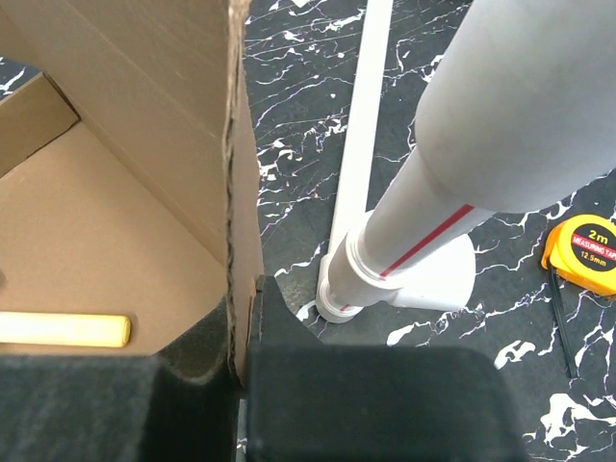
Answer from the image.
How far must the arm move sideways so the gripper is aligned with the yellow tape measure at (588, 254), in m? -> Just about 0.256 m right.
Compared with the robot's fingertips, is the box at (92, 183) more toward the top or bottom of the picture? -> The box at (92, 183) is closer to the top edge than the robot's fingertips.
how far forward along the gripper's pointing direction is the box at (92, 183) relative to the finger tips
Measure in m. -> 0.189 m along the approach axis.
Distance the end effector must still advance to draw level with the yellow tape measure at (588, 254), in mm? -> The yellow tape measure at (588, 254) is 112 mm ahead.
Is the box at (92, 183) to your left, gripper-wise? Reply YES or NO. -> YES
